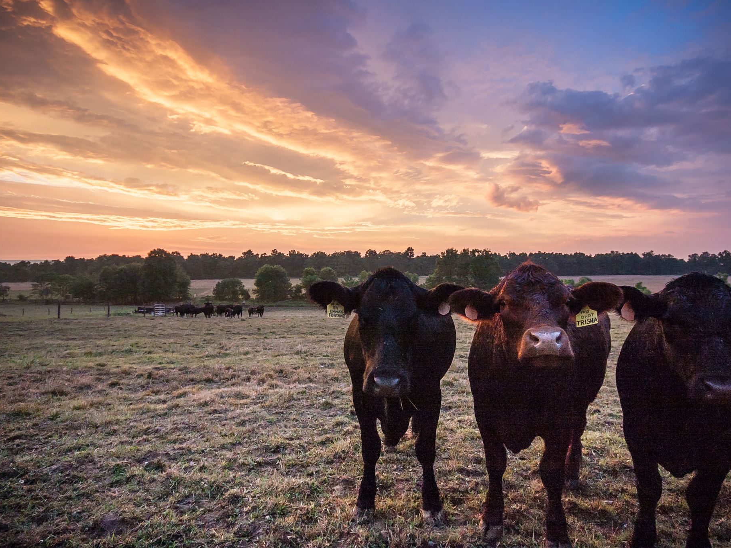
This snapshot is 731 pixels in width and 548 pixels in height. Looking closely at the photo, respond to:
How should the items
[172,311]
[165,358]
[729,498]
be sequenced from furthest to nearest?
1. [172,311]
2. [165,358]
3. [729,498]

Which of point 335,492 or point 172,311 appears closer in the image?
point 335,492

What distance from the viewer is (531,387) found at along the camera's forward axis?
3505mm

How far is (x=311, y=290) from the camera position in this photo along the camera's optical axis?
4223 mm

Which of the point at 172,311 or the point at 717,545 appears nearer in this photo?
the point at 717,545

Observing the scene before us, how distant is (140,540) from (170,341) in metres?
16.4

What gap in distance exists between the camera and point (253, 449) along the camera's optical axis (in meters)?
5.65

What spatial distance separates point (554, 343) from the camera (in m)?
2.80

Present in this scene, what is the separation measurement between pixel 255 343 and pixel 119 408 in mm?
9563

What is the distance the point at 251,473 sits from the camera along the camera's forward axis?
16.0 ft

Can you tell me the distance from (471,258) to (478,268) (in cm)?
236

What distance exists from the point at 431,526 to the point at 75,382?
35.1ft

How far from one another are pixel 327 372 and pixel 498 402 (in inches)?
304

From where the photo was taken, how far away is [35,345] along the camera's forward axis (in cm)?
1601

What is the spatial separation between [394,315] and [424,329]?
0.86m

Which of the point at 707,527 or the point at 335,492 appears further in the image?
the point at 335,492

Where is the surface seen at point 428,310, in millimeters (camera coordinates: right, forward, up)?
(788, 4159, -460)

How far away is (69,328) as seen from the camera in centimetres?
2334

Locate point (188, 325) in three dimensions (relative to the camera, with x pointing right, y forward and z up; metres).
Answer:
(-14.05, 27.43, -4.19)

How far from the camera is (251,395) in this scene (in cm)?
859

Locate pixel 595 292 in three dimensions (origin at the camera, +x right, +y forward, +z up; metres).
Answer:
(2.47, 3.57, -0.20)

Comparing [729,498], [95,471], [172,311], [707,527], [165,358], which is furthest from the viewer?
[172,311]

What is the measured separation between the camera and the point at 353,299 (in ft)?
13.6
